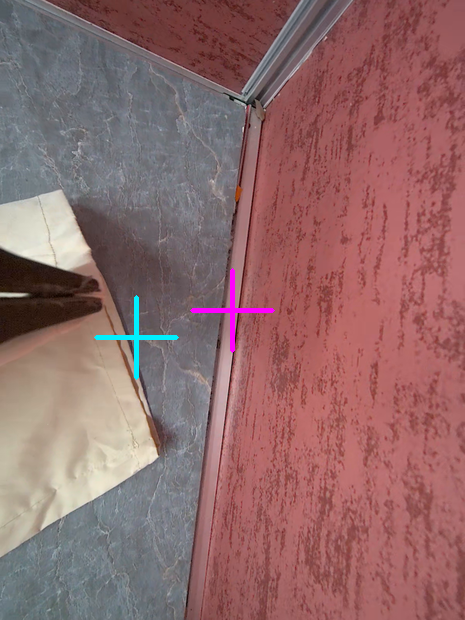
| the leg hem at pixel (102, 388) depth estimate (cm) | 32.8 |
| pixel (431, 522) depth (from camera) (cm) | 15.7 |
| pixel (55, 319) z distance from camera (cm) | 7.3 |
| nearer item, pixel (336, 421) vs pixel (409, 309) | pixel (409, 309) |
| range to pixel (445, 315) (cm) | 16.1 |
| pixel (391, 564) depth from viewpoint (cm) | 17.4 |
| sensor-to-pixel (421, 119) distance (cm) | 18.8 |
